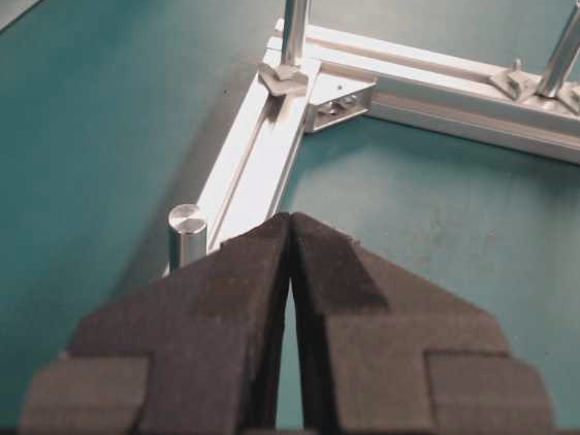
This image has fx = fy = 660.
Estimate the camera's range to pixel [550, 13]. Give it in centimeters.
47.0 cm
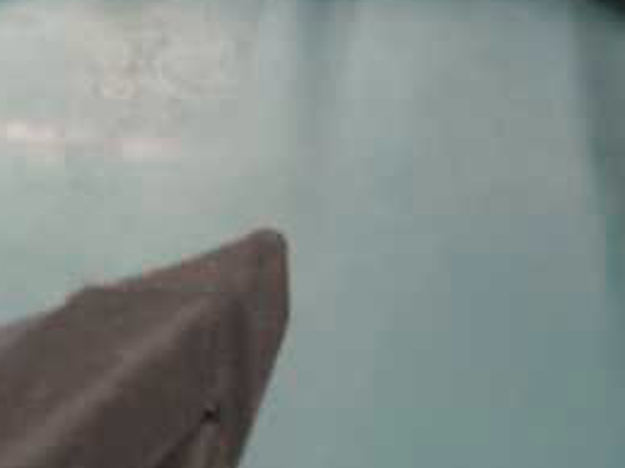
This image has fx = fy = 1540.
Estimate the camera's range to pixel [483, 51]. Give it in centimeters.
53.8 cm
